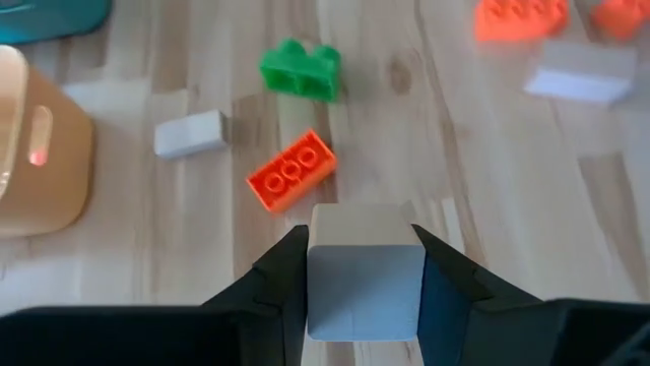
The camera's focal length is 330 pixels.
which is nearer, pixel (224, 267) or the tan block at (364, 270)
tan block at (364, 270)
Please tell me the depth of pixel (298, 74) as seen from the camera. Measure in inches.
10.4
Please report the distance between the lens and pixel (246, 172). Measure in inches.
10.9
Tell me the distance from the camera to pixel (429, 124). Measure in inches.
10.5
